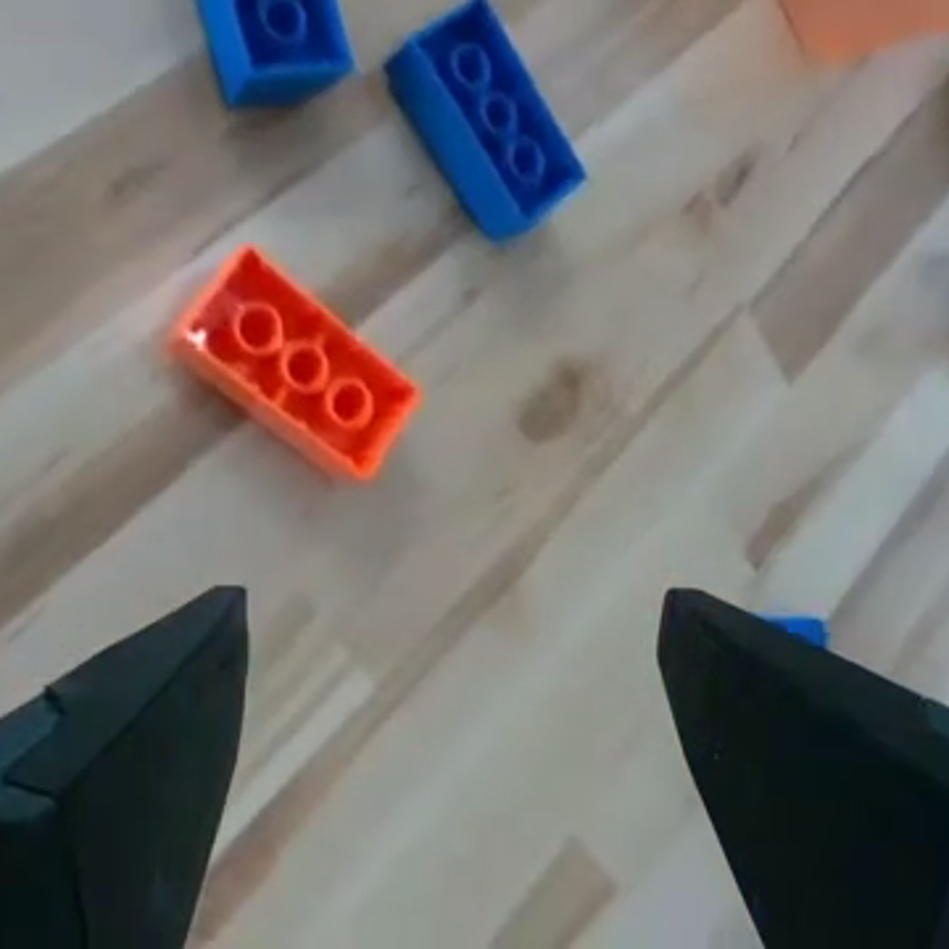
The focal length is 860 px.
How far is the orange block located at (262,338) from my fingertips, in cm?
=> ~13.8cm
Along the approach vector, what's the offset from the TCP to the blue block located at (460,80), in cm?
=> ~18.0cm
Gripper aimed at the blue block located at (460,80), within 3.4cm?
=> no
